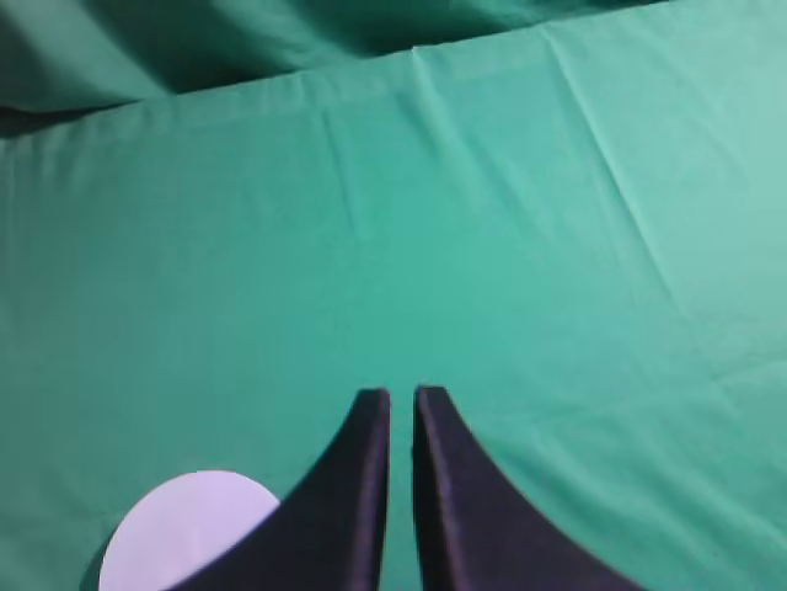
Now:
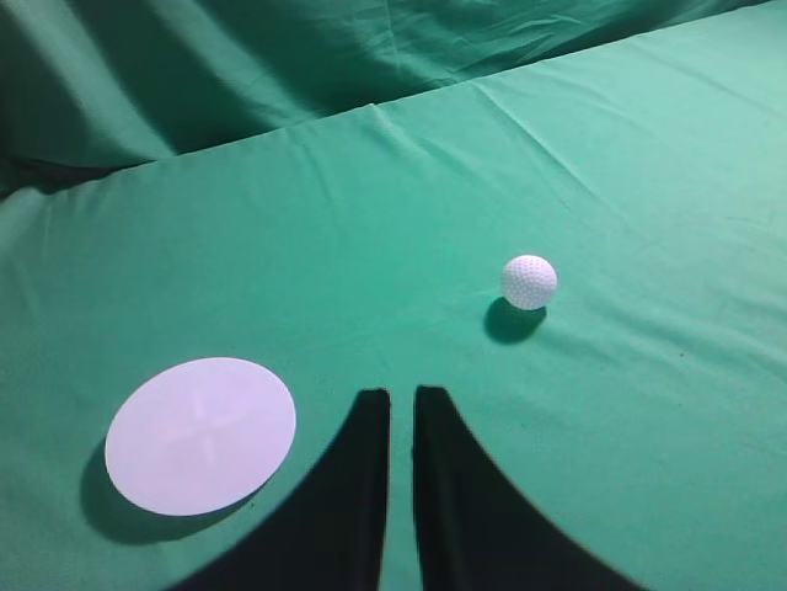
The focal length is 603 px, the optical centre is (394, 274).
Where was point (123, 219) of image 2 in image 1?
[102, 202]
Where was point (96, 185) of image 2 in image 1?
[67, 133]
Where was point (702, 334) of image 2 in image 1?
[742, 528]
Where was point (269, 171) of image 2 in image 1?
[279, 152]
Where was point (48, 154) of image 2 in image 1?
[4, 91]
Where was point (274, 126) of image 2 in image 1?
[290, 65]
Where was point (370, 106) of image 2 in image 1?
[411, 53]
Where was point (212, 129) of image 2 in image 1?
[208, 60]
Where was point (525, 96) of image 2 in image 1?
[607, 75]
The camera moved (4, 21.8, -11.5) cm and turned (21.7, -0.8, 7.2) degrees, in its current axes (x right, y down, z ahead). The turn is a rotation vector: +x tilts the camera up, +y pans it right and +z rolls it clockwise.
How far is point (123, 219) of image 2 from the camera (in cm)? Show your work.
Same point in image 1: (102, 202)
Lens distortion: small
Corrected for the turn = (102, 202) rotated by (-21.7, 0.8, -7.2) degrees = (109, 472)
Disparity in y = 472 − 219 = 253 px
Pixels from centre = 472 − 274 = 198 px
Depth = (focal length × move down − pixels from centre × move ahead) ÷ disparity = (603 × 21.8 − 198 × (-11.5)) ÷ 253 = (13145.4 − (-2277)) ÷ 253 = 15422.4 ÷ 253 = 61.0 cm
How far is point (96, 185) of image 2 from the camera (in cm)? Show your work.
Same point in image 1: (67, 133)
Lens distortion: small
Corrected for the turn = (67, 133) rotated by (-21.7, 0.8, -7.2) degrees = (78, 405)
Disparity in y = 405 − 185 = 220 px
Pixels from centre = 405 − 274 = 131 px
Depth = (focal length × move down − pixels from centre × move ahead) ÷ disparity = (603 × 21.8 − 131 × (-11.5)) ÷ 220 = (13145.4 − (-1506.5)) ÷ 220 = 14651.9 ÷ 220 = 66.6 cm
